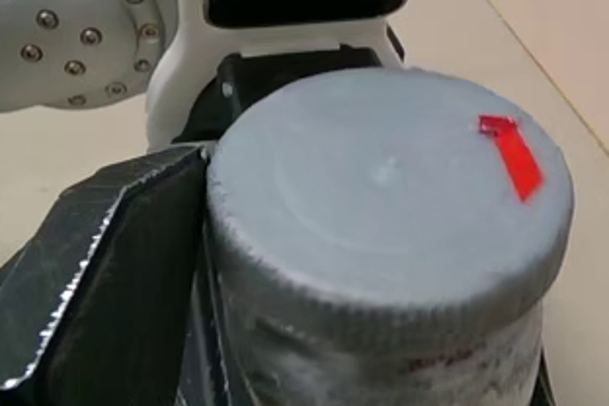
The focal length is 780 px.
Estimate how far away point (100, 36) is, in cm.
22.7
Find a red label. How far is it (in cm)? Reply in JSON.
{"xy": [518, 159], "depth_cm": 10.1}
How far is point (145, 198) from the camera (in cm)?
7.6
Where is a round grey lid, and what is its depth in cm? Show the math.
Pixel: (375, 227)
Edges: (209, 209), (570, 209)
Apparent size = 570 − 209 = 361 px
Physical size ≈ 4.4 cm
Distance = focal length × physical size / apparent size = 780 × 4.4 / 361 = 9.5 cm
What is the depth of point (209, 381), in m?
0.11
